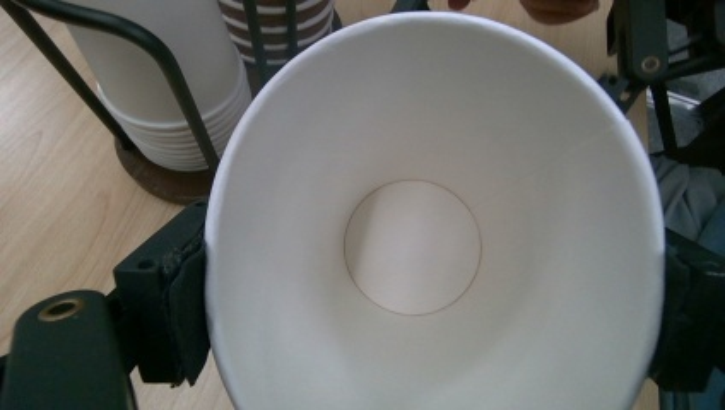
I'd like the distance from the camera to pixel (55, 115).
24.7 cm
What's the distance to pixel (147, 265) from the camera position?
6.3 cm
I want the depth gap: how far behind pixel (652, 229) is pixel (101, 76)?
10.4 cm
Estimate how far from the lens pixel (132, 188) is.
23.1 cm
